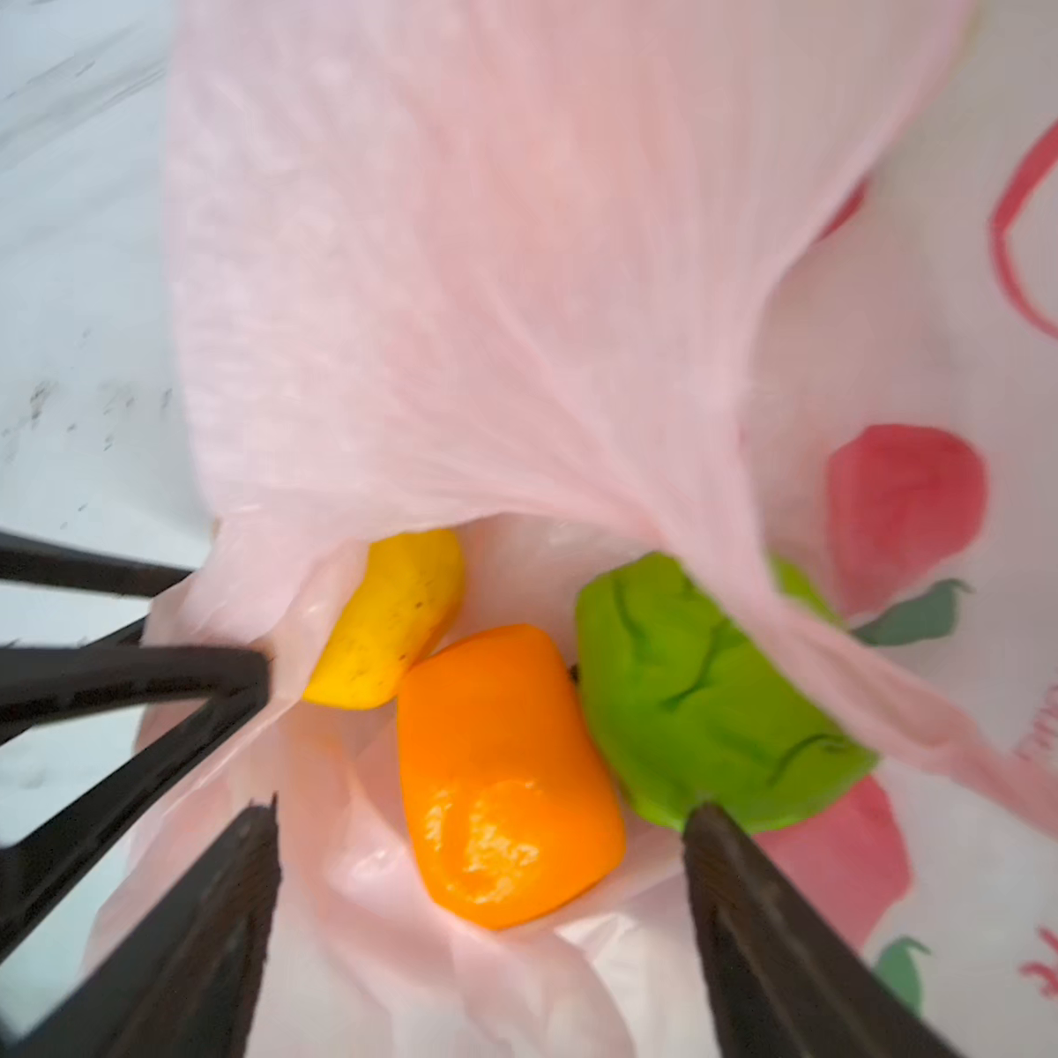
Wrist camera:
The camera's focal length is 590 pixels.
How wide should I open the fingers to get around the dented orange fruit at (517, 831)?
49 mm
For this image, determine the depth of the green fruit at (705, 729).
125 mm
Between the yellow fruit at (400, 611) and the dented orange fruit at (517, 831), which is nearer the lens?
the dented orange fruit
